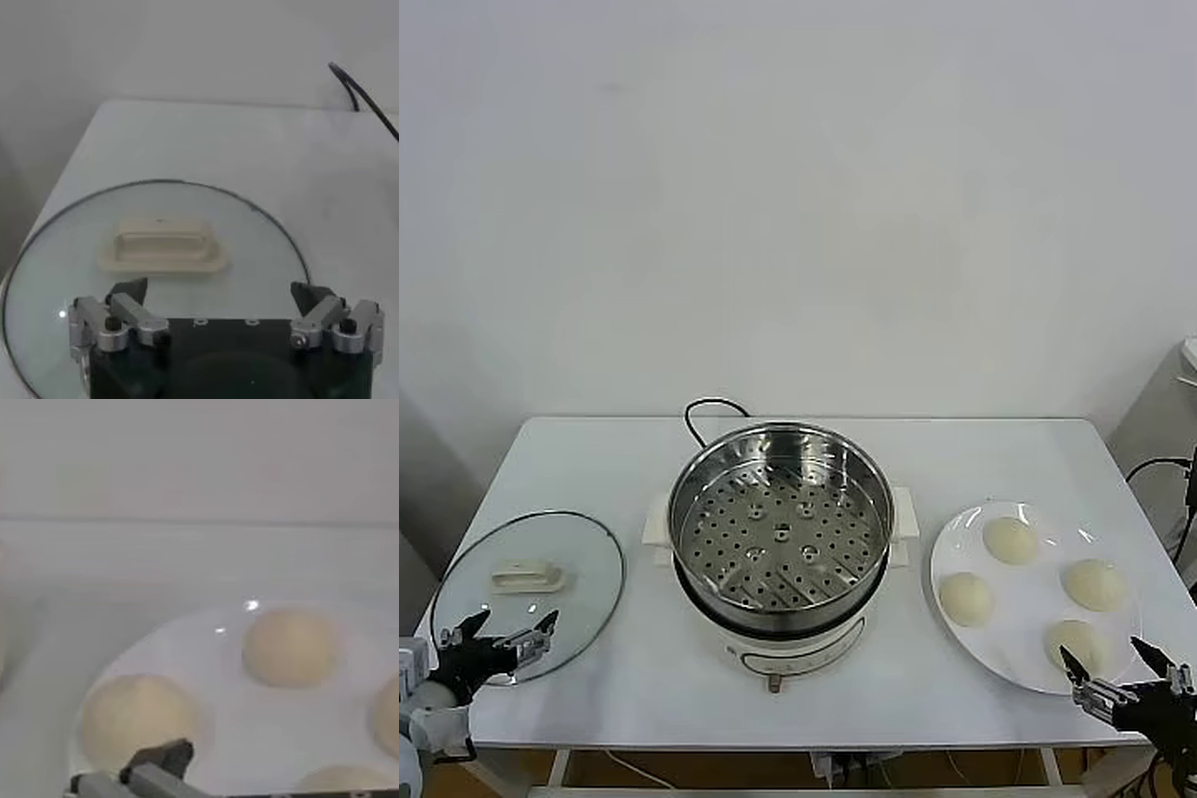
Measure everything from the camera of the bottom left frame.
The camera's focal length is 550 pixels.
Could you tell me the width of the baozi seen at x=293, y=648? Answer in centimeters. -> around 8.6 centimeters
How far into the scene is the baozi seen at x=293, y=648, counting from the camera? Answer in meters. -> around 0.485 meters
